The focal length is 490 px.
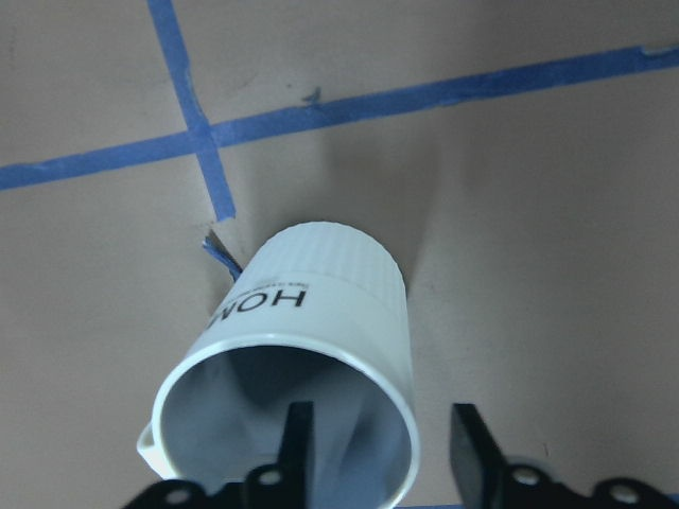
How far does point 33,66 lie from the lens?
0.671 ft

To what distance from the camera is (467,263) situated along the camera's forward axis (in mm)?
224

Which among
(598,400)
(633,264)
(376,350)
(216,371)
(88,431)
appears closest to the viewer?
(376,350)

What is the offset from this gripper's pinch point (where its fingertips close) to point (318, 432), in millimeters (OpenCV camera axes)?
(-22, 11, 31)

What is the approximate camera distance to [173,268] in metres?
0.239

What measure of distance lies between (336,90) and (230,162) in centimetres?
5.6

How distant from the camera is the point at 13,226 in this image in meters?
0.238

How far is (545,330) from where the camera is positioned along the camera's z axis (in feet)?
0.770

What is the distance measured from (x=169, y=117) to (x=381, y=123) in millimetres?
90

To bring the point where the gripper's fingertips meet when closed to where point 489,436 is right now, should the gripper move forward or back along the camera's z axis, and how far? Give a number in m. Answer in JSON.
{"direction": "back", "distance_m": 0.034}

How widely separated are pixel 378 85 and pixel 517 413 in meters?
0.180

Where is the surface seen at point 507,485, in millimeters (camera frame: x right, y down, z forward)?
(36, 49, 106)

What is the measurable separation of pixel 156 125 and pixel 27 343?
150 millimetres

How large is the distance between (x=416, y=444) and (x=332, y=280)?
5.9 centimetres

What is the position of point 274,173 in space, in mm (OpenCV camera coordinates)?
(-30, -36, 215)

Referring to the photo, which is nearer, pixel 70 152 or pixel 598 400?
pixel 70 152

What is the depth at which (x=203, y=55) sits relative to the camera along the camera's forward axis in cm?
19.7

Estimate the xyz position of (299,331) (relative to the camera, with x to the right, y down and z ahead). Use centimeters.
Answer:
(-1.2, 2.1, 13.5)

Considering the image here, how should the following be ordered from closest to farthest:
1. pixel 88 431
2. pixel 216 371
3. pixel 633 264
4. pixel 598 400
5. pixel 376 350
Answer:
pixel 376 350 → pixel 216 371 → pixel 633 264 → pixel 598 400 → pixel 88 431

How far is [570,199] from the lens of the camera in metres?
0.207

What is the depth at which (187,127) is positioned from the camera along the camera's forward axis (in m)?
0.209

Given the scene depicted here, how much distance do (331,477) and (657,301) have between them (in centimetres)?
16.6

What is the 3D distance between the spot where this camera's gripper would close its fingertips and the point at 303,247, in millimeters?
74

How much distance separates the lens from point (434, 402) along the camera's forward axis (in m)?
0.259

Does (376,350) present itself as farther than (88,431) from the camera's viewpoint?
No

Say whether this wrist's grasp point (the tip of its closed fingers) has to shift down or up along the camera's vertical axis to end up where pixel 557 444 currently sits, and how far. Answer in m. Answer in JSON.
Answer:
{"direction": "down", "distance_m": 0.044}
